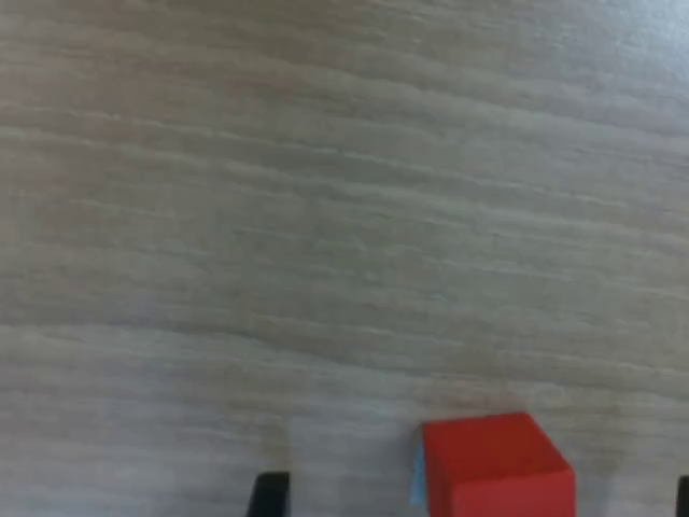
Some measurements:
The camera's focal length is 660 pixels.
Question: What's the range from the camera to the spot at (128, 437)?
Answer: 5.8 in

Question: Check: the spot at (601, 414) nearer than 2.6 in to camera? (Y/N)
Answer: N

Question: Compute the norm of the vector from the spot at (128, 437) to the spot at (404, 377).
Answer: 2.5 in

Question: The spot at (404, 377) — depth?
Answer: 5.9 in

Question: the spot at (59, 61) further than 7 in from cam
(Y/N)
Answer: N

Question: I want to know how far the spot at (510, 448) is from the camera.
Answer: 5.5 in

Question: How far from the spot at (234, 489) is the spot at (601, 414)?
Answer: 3.5 in

